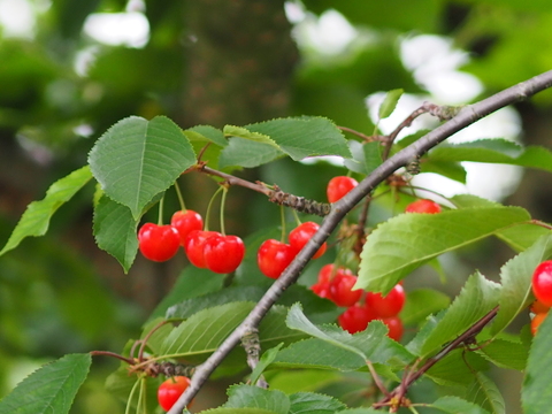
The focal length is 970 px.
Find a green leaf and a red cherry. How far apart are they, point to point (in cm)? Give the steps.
Green leaf: at (426, 242), depth ~ 42.8 cm
Red cherry: at (223, 253), depth ~ 48.5 cm
Difference across the image ~ 9.3 cm
Depth difference = 48.5 - 42.8 = 5.7 cm
Distance = sqrt(difference across the image**2 + depth difference**2) = sqrt(9.3**2 + 5.7**2) = 10.9 cm
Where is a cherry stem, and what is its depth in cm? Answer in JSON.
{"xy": [222, 209], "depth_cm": 50.2}
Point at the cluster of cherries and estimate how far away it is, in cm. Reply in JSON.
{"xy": [192, 243], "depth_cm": 50.2}
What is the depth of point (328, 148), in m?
0.45
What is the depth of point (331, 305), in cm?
51.9
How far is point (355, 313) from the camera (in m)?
0.53
